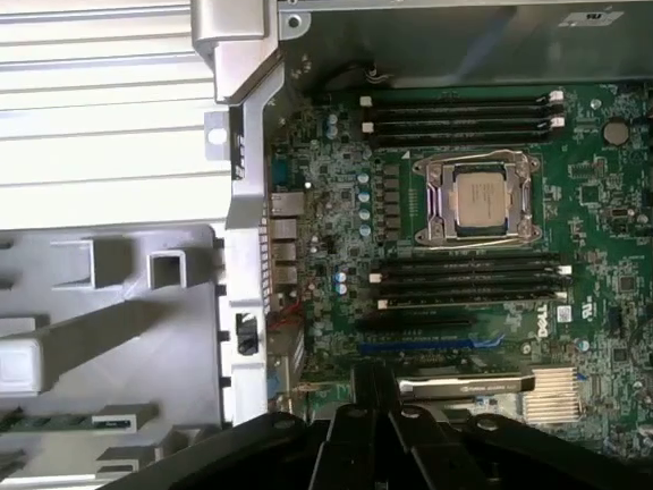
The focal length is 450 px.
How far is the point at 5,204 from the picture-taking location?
38.8 cm

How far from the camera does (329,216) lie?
358 millimetres

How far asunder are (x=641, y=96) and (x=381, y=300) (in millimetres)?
263

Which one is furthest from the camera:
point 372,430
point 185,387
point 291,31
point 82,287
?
point 185,387

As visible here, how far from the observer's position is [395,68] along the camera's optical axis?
32.1cm

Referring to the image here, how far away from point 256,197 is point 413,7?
11.7 centimetres

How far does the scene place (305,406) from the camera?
351mm

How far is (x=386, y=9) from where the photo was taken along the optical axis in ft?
0.686

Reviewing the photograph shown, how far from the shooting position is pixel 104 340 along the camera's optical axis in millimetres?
314

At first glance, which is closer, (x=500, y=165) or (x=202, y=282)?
(x=500, y=165)

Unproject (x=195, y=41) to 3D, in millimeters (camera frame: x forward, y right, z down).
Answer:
(215, -63, -98)

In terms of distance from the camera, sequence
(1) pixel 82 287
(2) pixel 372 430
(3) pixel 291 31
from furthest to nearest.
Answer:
(1) pixel 82 287 → (3) pixel 291 31 → (2) pixel 372 430

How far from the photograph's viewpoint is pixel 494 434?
0.318ft

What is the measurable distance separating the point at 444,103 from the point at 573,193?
0.125 m

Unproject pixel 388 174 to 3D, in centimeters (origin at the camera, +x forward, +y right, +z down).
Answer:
(35.0, 4.9, -5.6)

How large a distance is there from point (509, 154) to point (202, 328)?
0.945 feet

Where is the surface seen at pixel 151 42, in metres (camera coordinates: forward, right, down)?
(0.381, -0.149, -0.173)

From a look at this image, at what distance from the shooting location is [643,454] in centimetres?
35.1

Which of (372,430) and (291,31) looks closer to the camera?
(372,430)

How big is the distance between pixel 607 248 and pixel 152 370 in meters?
0.386

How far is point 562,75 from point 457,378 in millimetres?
241

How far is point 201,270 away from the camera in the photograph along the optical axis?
0.366 meters

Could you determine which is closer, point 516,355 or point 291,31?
point 291,31
